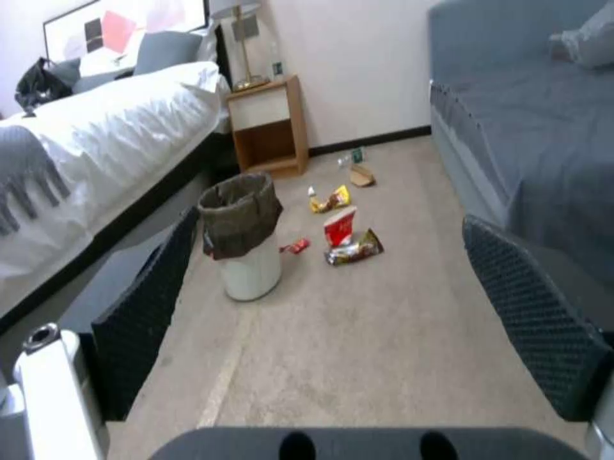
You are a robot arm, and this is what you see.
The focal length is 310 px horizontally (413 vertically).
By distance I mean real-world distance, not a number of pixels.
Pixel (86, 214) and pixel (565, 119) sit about 1.32 m from each other.
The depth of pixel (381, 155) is 1.91 m.
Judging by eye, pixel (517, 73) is 1.26 m from the camera.
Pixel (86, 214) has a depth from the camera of 0.97 m.
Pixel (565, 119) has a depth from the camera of 0.73 m.
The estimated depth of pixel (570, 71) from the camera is 1.08 m.
